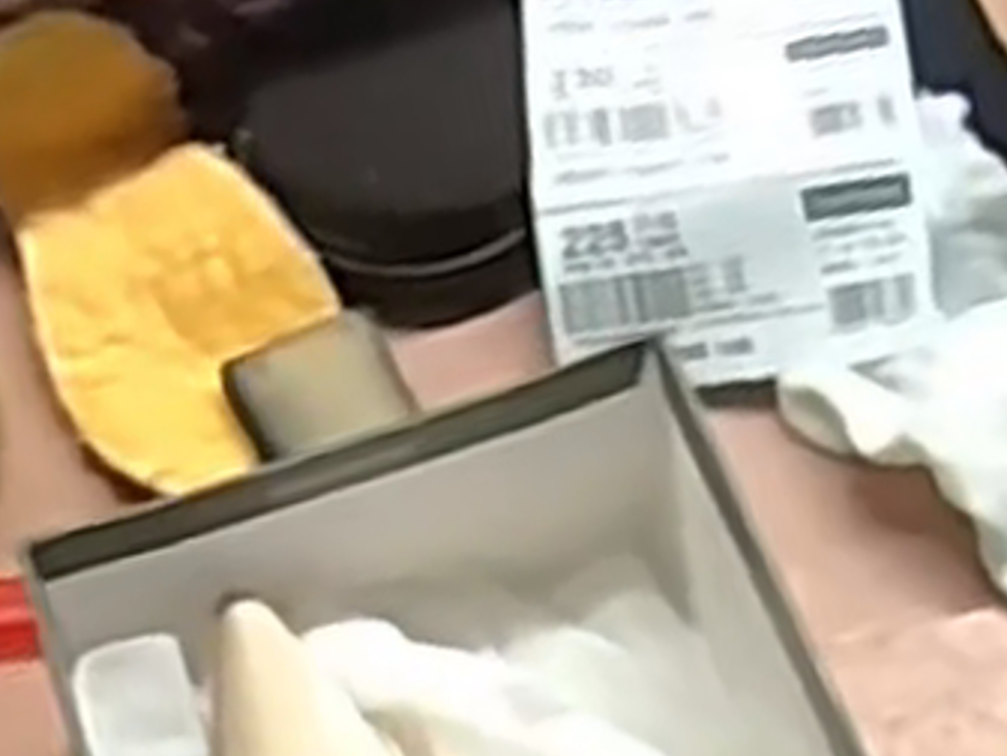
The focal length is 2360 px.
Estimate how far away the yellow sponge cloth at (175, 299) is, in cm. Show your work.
Opposite edges: (113, 178), (253, 470)
True size ≈ 8.7 cm
Size in the image = √((253 − 113)² + (470 − 178)²) = 324 px
Depth = focal length × true size ÷ size in the image = 2360 × 8.7 ÷ 324 = 63.4 cm
